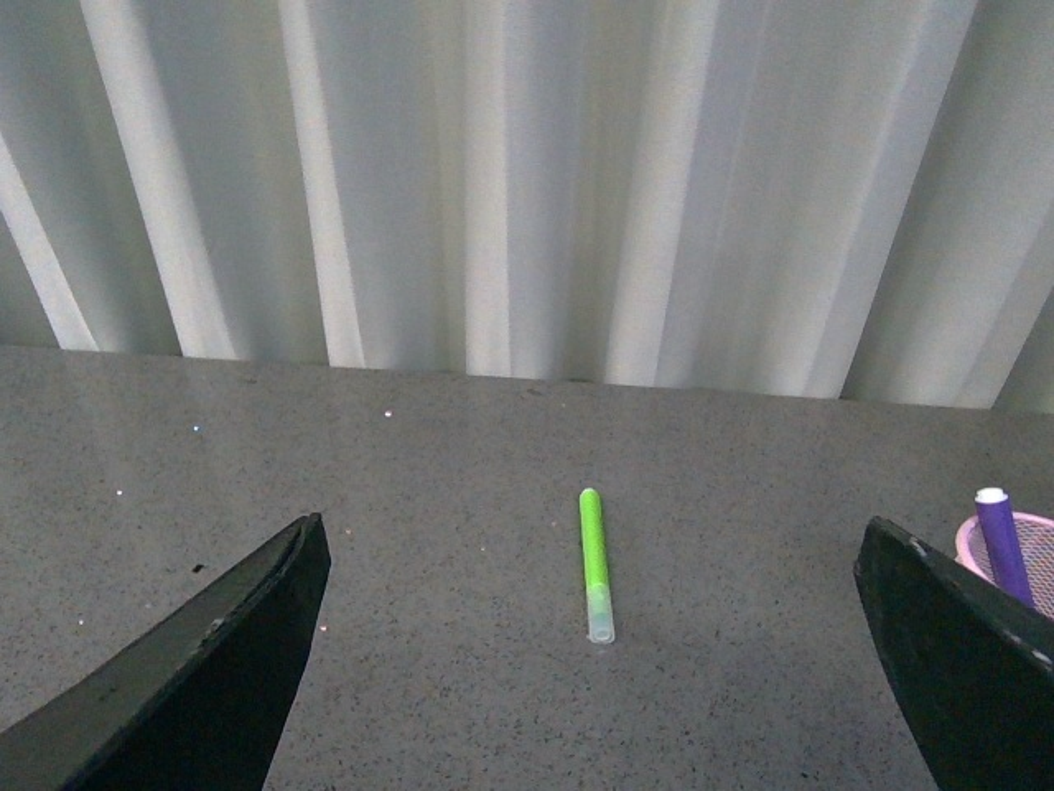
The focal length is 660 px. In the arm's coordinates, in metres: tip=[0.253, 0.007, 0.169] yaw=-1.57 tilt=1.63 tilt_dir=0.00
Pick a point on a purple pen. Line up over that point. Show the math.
Purple pen: pixel (993, 501)
Going straight down, the gripper lands: below the image
Gap right in the image: about 0.254 m
Gap up in the image: about 0.215 m
Image right, in the arm's axes = (cos(yaw), sin(yaw)) = (cos(-1.57), sin(-1.57)) = (0.001, -1.000)
Image up, in the arm's axes = (-sin(yaw), cos(yaw)) = (1.000, 0.001)
Move = gap right * image right + gap up * image up = 0.254 * (0.001, -1.000) + 0.215 * (1.000, 0.001) = (0.215, -0.254) m
New position = tip + move = (0.253, 0.007) + (0.215, -0.254) = (0.468, -0.247) m
Distance to move = sqrt(0.215^2 + (-0.254)^2) = 0.333 m
Already lined up (within 0.02 m)? 0.333 >= 0.02, so no
